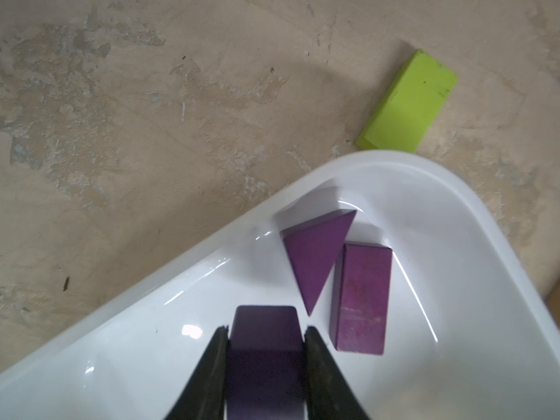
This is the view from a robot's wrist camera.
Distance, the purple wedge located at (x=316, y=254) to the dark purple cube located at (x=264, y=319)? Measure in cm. 4.3
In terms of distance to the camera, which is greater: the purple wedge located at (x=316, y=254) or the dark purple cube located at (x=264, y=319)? purple wedge
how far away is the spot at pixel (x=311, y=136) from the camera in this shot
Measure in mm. 149
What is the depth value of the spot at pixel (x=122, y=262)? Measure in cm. 14.6
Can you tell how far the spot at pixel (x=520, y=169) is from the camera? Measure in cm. 15.7
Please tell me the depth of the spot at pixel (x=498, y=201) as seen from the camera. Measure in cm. 15.7
